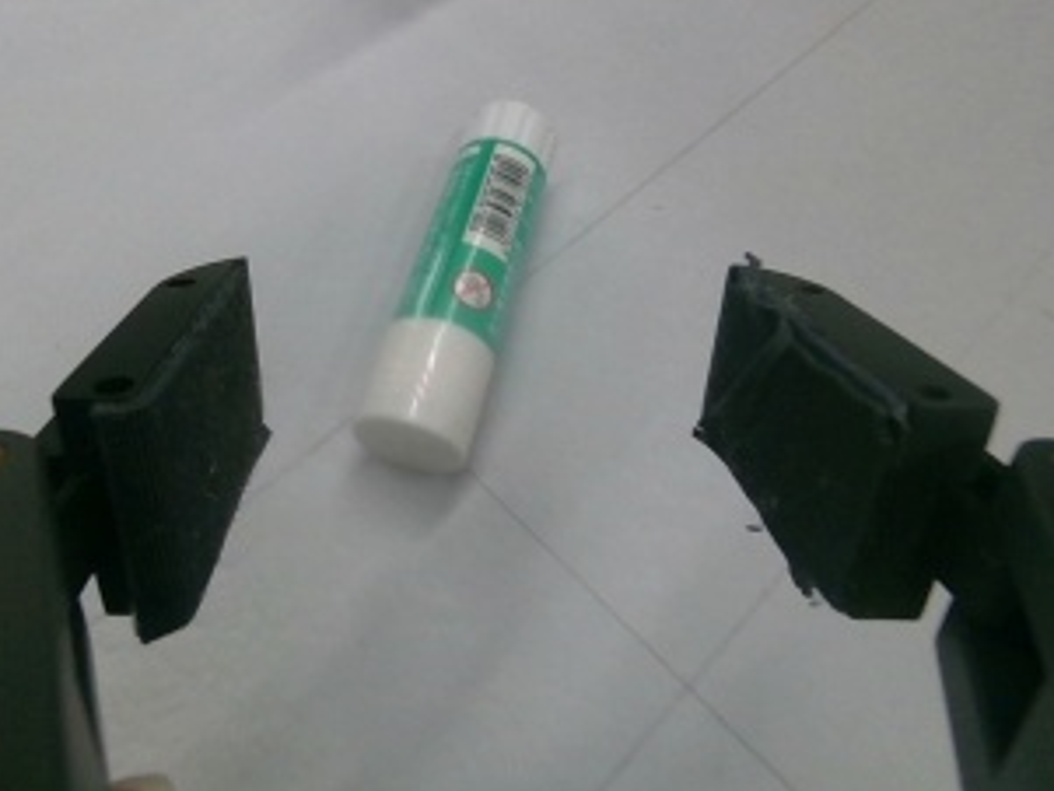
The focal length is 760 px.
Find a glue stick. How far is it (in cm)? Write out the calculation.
Pixel: (442, 341)
Edges: (414, 268), (507, 299)
Apparent size = √((507 − 414)² + (299 − 268)²) = 98 px
Real size ≈ 2.2 cm
Depth = focal length × real size ÷ apparent size = 760 × 2.2 ÷ 98 = 17.1 cm
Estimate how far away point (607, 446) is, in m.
0.179
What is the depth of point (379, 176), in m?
0.214
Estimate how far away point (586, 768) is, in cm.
14.7
